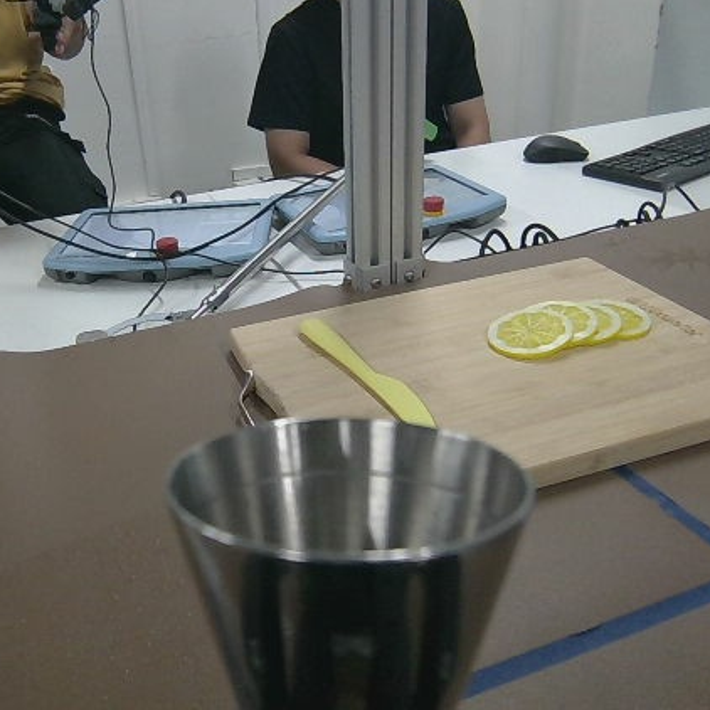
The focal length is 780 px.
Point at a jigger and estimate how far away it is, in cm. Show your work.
Pixel: (354, 608)
Endpoints: (190, 564), (507, 564)
Size in pixels = 507 − 190 = 317 px
Physical size ≈ 7.2 cm
Depth = focal length × physical size ÷ size in pixels = 780 × 7.2 ÷ 317 = 17.7 cm
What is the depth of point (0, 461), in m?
0.503
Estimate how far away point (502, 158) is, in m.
1.403
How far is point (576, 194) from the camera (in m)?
1.203
